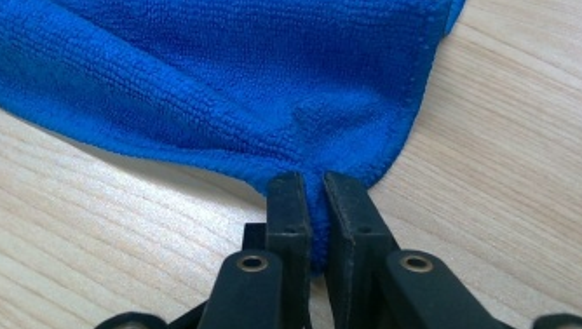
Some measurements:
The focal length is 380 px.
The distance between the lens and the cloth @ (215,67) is 139 mm.
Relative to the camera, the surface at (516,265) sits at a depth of 109 mm.
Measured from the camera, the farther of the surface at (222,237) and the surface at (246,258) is the surface at (222,237).
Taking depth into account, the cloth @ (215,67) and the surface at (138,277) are 77 mm apart.
